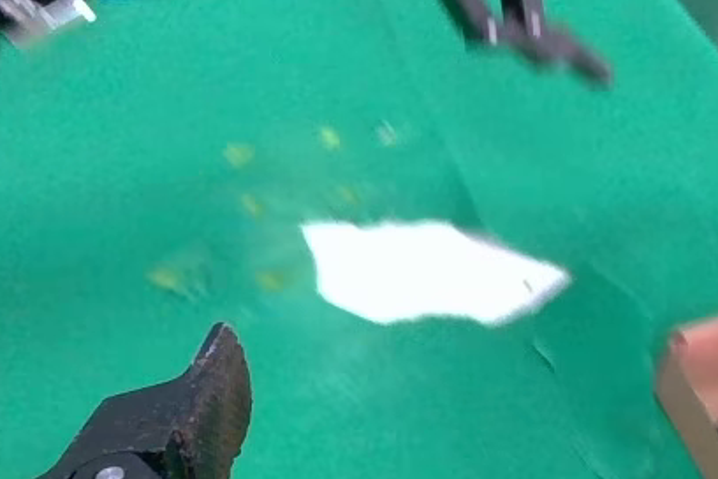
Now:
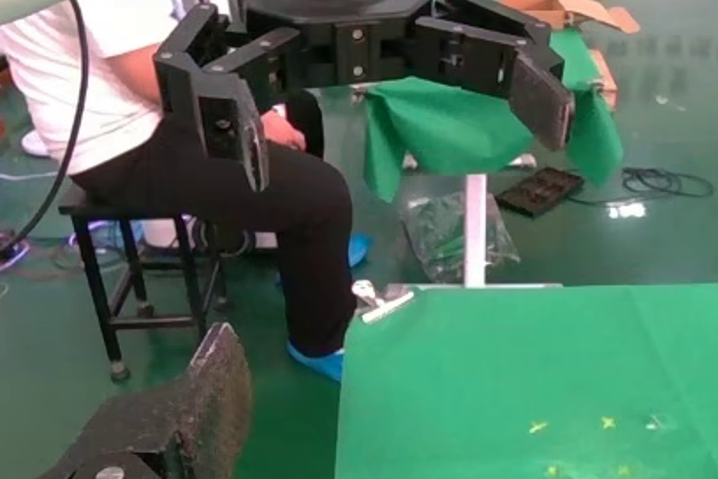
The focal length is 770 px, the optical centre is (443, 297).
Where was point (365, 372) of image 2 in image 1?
[13, 109]
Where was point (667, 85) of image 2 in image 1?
out of view
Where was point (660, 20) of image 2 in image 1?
out of view
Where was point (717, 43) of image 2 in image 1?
out of view
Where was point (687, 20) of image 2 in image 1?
out of view
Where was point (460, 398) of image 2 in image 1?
[137, 130]
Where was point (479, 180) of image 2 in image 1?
out of view
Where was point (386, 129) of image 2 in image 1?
out of view
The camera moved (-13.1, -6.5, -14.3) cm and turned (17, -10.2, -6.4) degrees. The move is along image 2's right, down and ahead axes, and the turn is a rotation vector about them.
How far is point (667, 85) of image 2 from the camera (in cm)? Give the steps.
Same point in image 1: out of view, so can't triangulate
Depth by eye ≈ 317.8 cm
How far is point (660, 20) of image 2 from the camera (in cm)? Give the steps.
Same point in image 1: out of view, so can't triangulate
Depth by eye ≈ 391.6 cm
